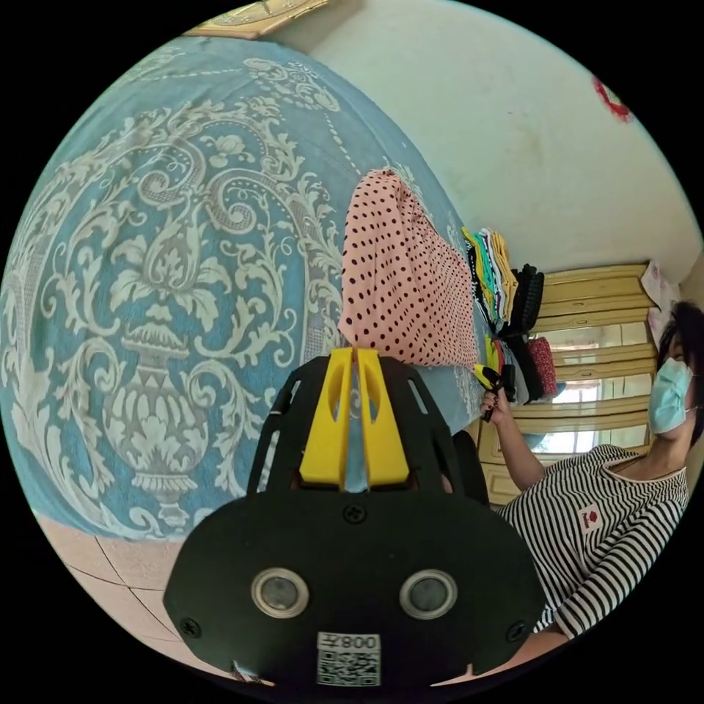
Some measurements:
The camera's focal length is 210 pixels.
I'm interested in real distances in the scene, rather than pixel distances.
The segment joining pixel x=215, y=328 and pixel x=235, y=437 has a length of 10.1 centimeters.
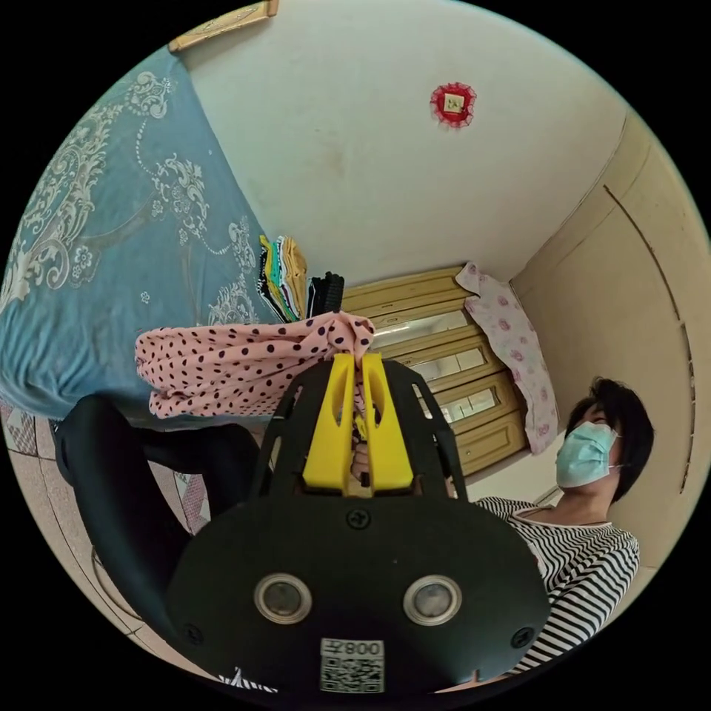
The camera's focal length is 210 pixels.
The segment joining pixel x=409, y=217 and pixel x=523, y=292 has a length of 246.1 centimeters.
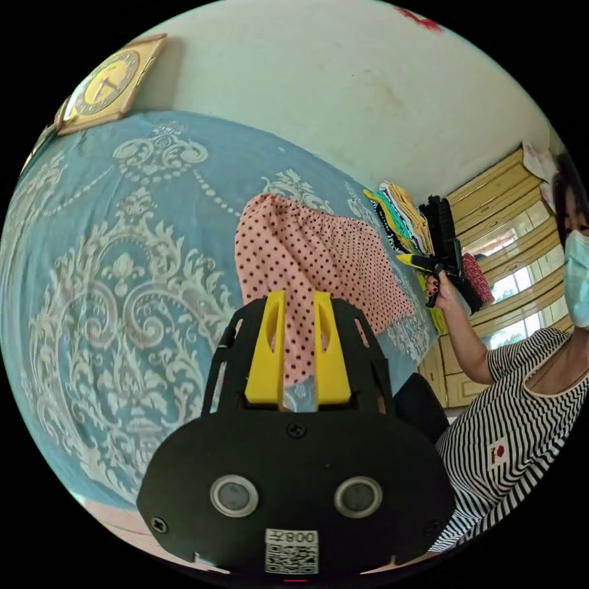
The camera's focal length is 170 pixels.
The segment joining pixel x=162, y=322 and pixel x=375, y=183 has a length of 163.5 centimeters.
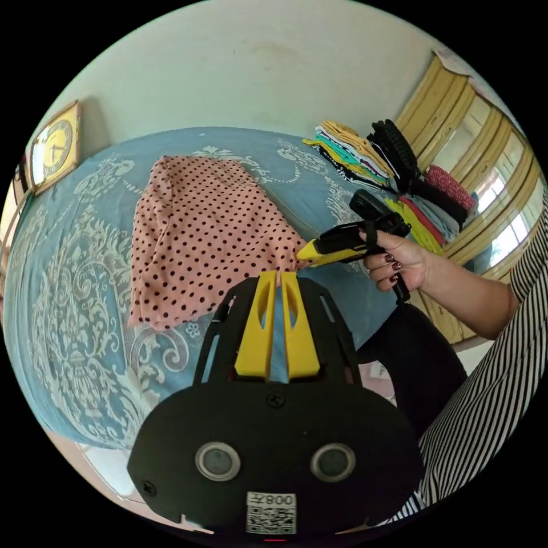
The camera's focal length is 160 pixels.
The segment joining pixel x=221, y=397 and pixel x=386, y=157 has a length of 154.6 centimeters.
